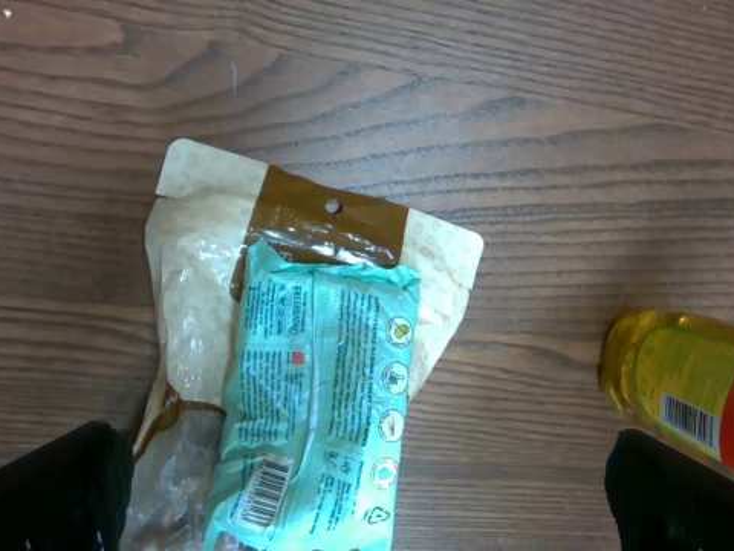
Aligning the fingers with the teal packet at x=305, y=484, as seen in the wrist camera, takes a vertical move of 9.0 cm down.
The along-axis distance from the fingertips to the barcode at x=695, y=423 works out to 10.1 cm.
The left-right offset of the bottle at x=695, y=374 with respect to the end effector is 15.2 cm right.
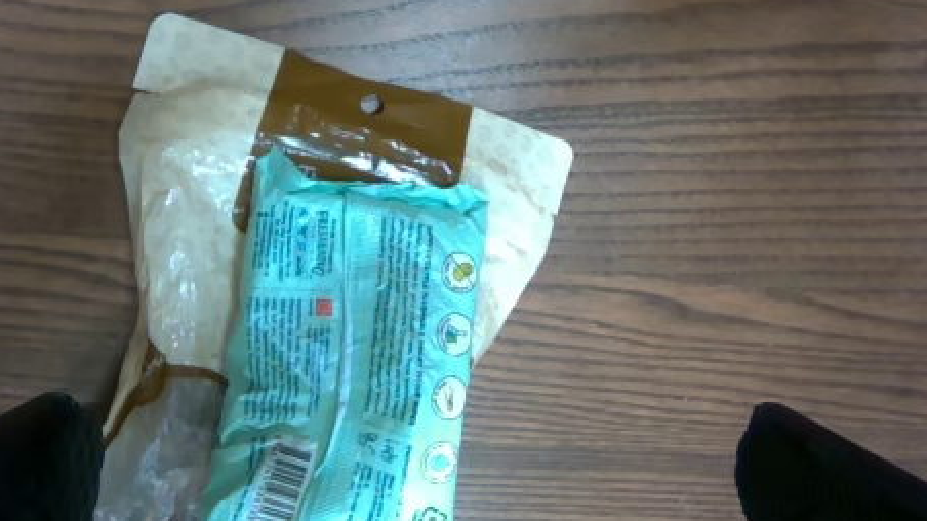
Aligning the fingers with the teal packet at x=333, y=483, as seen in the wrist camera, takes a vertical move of 9.1 cm down.
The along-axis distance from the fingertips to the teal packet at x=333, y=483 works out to 7.0 cm.
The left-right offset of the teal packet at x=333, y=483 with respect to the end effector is 2.2 cm left.
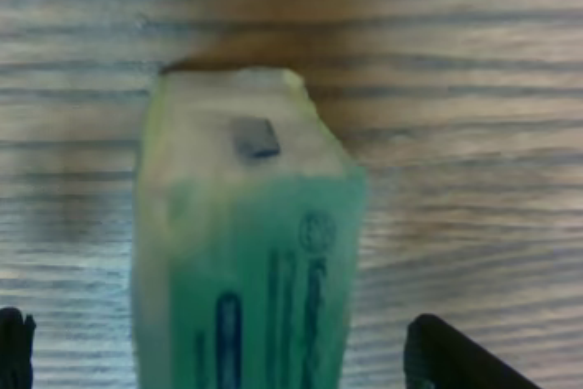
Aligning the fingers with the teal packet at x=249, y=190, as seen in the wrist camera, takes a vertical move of 4.3 cm up.
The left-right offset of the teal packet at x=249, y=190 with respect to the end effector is 0.2 cm right.
